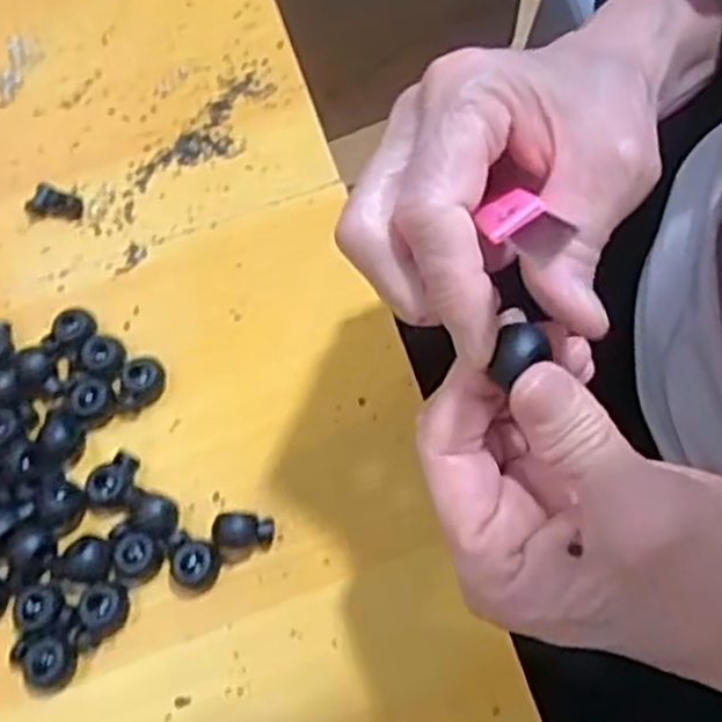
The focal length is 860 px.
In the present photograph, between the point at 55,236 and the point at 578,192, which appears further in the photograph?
the point at 55,236

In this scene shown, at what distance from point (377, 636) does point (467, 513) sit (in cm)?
11.9

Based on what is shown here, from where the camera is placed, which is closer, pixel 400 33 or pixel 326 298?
pixel 326 298

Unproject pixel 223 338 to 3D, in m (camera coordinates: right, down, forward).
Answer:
(-0.058, -0.011, 0.373)

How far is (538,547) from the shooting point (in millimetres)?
228

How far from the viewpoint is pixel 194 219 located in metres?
0.392

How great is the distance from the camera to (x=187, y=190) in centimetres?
39.6

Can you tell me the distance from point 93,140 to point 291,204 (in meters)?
0.105

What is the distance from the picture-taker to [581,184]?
0.227m

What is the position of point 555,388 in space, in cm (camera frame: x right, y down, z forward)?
(5.0, 0.7, 21.9)

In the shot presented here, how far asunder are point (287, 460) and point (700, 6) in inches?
9.00

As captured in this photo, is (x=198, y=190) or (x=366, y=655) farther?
(x=198, y=190)

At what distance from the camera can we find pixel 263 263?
38.1 cm

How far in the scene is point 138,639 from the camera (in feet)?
1.123

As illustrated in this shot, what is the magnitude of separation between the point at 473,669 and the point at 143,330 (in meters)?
0.189

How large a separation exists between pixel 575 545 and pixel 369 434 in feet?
0.454

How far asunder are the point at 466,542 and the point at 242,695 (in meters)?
0.141

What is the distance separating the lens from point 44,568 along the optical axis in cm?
34.6

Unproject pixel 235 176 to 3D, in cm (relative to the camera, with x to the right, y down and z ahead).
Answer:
(-5.8, -8.6, 39.7)

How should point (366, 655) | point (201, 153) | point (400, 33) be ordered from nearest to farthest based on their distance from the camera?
point (366, 655) → point (201, 153) → point (400, 33)

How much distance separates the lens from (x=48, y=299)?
15.27 inches

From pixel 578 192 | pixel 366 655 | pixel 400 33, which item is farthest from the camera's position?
pixel 400 33

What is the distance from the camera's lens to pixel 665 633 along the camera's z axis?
0.219 meters
